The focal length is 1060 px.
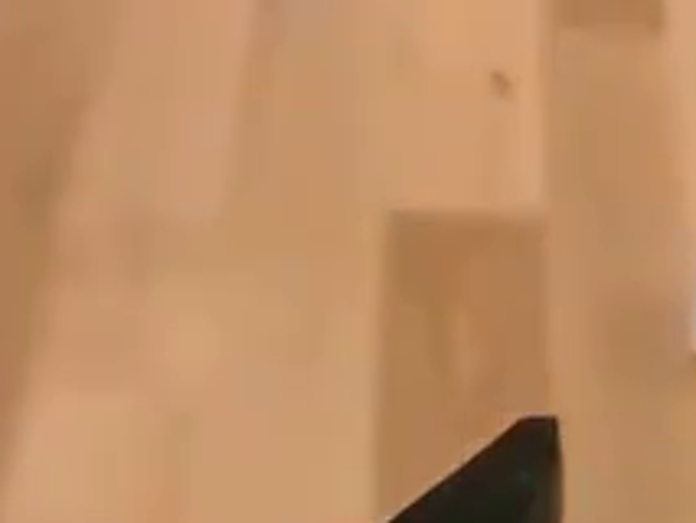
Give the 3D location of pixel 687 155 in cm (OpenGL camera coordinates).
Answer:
(10.6, 3.4, -31.9)

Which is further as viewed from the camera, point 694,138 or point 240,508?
point 694,138

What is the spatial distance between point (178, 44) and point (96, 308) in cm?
9.4

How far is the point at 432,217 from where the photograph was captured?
1.031ft

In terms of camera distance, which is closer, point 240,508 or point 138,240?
point 240,508

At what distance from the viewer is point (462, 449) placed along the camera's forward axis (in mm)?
278

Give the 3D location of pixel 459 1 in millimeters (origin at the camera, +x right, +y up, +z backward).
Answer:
(38, 87, -356)

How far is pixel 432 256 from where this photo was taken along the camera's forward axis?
1.007 ft

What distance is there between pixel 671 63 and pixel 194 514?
202mm

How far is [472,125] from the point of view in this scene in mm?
330

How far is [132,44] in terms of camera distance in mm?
353

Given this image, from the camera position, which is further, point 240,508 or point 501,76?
point 501,76

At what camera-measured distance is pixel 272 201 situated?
1.051 feet

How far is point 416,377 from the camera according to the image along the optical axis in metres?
0.288

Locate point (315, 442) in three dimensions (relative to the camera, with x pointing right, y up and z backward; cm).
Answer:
(-0.7, -4.7, -28.2)

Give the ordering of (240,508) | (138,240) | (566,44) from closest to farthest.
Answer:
1. (240,508)
2. (138,240)
3. (566,44)

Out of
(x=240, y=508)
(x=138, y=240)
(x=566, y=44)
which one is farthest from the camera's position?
(x=566, y=44)

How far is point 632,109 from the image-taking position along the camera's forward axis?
32.9 cm

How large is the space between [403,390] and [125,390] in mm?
71

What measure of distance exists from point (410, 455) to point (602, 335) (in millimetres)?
63

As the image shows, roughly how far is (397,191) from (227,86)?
6.4 centimetres

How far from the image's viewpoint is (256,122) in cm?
33.5
